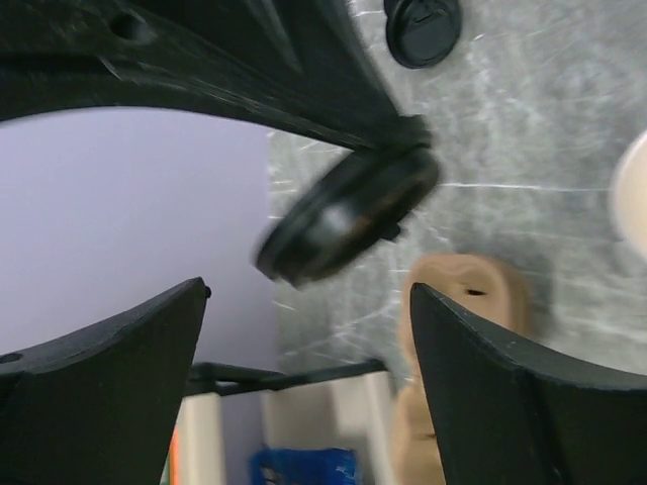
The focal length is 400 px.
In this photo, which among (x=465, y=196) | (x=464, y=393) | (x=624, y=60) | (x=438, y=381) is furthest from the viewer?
(x=465, y=196)

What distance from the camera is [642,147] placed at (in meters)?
0.199

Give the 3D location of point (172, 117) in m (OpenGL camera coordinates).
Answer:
(-0.246, 0.209, -0.645)

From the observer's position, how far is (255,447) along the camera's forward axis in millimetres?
612

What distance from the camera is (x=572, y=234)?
318 mm

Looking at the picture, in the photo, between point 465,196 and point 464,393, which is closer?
point 464,393

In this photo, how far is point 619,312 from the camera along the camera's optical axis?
0.944 ft

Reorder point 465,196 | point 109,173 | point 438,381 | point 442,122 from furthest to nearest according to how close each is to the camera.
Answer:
1. point 109,173
2. point 442,122
3. point 465,196
4. point 438,381

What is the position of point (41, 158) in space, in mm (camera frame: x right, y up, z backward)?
(-371, 115, -518)

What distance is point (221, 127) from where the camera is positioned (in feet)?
2.296

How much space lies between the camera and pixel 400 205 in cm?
14.3

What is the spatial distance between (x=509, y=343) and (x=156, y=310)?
0.091 m

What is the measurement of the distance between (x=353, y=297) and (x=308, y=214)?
0.389 metres

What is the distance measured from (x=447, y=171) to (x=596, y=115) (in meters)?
0.141

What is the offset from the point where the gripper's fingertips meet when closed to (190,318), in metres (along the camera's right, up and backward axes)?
(-0.040, -0.008, 0.012)

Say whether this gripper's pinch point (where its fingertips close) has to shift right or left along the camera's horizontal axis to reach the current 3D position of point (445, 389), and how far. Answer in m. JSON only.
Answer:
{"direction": "right", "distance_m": 0.041}

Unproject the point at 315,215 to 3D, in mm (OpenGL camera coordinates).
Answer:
(-2, 10, -136)

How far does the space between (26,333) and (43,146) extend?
0.246 meters

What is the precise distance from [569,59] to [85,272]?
59.2 centimetres

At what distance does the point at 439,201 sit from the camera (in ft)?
1.395

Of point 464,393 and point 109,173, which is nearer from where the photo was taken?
point 464,393

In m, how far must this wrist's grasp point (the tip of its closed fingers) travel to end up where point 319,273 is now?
0.011

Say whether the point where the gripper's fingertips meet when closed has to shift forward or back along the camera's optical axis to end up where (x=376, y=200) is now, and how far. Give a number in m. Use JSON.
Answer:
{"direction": "back", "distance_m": 0.020}

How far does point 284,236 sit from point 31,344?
48.5cm

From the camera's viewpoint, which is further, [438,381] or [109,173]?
[109,173]

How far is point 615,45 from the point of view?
0.308 meters

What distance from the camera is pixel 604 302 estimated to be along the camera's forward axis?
0.296 m
